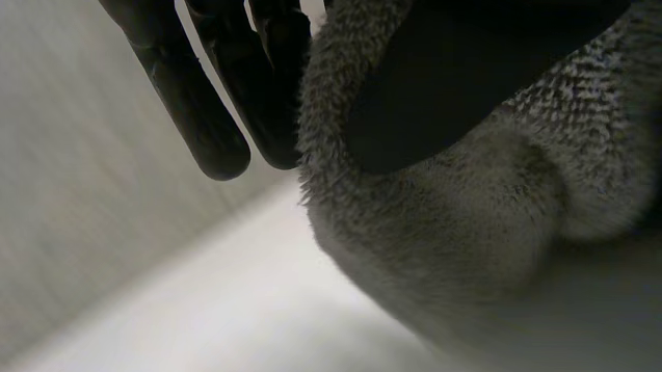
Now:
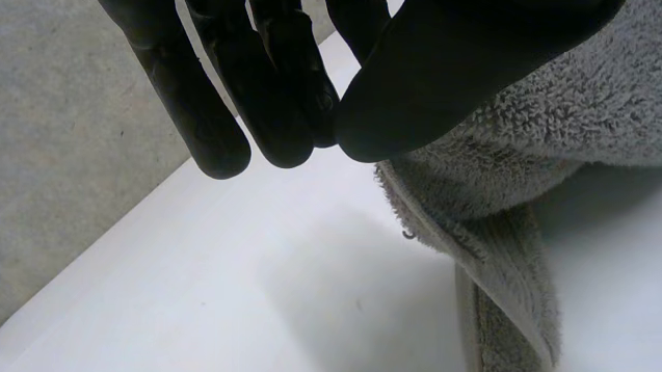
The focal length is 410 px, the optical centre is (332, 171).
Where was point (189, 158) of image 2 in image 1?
[140, 293]
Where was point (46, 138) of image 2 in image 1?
out of view
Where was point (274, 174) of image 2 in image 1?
[266, 341]
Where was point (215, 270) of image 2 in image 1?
out of view
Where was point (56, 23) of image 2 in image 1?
out of view
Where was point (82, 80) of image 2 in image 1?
[14, 174]
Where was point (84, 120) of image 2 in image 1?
[0, 227]
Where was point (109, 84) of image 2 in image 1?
[51, 184]
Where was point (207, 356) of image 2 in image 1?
out of view
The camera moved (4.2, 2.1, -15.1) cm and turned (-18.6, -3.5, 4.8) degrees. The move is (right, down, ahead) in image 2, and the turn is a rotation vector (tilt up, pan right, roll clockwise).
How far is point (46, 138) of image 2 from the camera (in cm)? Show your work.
Same point in image 1: out of view, so can't triangulate
Estimated depth ~ 58.7 cm
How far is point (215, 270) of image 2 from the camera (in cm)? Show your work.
Same point in image 1: out of view, so can't triangulate
Estimated depth ~ 37.5 cm
